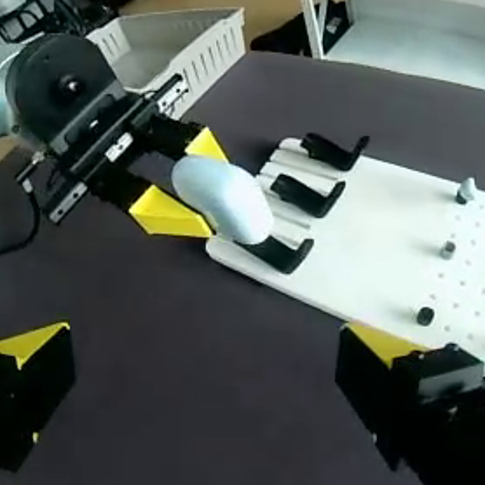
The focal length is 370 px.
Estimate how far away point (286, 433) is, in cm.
21.7
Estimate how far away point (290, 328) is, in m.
0.269
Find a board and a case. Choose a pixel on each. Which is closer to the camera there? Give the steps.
Board: at (377, 241), depth ≈ 28.4 cm
Case: at (224, 198), depth ≈ 16.6 cm
Comparison: 16.6 < 28.4
Answer: case
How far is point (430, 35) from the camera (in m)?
1.486
